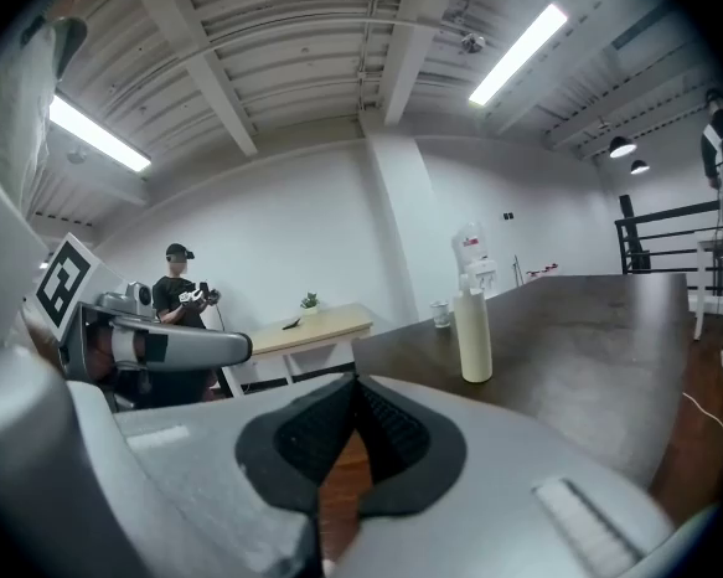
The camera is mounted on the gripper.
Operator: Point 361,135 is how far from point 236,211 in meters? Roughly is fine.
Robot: About 1.6 m.
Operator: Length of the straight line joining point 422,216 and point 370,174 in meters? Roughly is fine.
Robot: About 0.8 m.
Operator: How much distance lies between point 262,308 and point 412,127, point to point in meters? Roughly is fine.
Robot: About 2.7 m.
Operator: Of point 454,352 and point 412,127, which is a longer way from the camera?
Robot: Point 412,127.
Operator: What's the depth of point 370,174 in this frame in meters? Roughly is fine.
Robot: About 1.9 m.
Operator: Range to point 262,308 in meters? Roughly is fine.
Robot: About 1.8 m.
